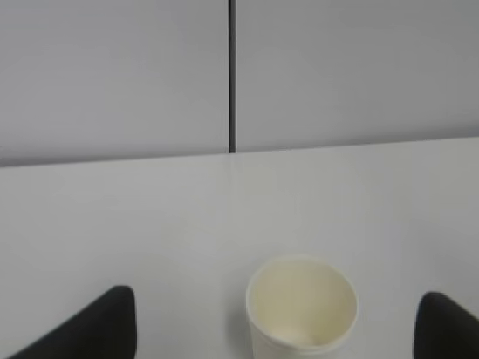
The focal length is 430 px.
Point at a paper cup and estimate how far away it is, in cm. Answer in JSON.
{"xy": [300, 301], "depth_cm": 30.4}
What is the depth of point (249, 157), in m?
0.535
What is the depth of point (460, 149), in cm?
58.1
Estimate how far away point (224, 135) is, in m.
0.534
